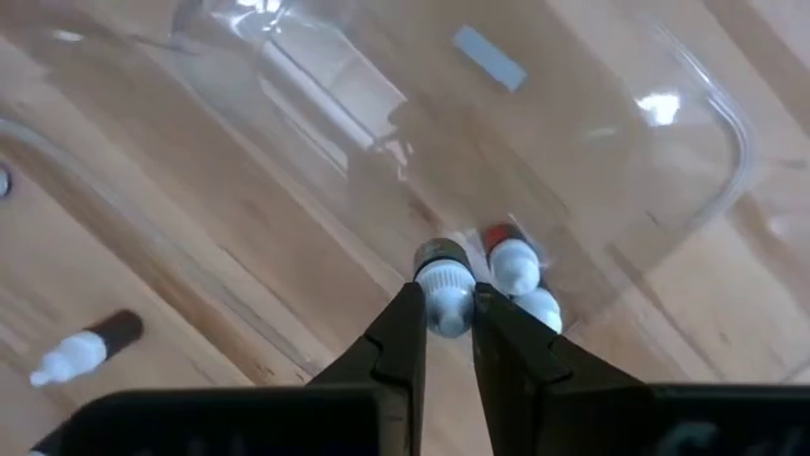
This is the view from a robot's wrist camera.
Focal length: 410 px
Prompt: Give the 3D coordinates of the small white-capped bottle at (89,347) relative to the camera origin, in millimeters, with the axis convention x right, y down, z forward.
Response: (-147, 54, 185)

